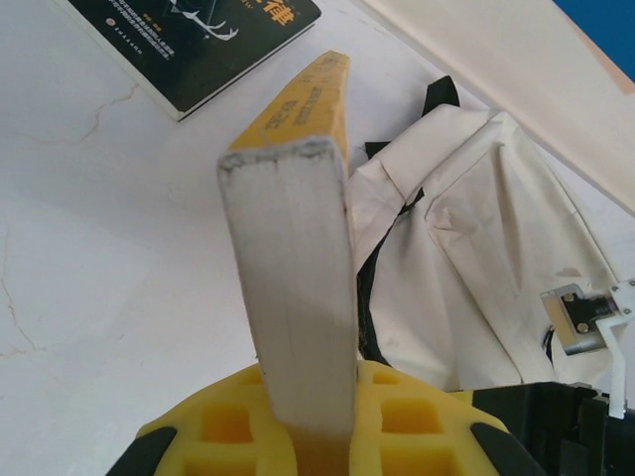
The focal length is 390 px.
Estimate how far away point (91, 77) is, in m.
0.294
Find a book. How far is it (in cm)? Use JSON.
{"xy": [283, 176], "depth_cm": 4.9}
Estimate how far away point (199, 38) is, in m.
0.336
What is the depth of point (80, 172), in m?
0.276
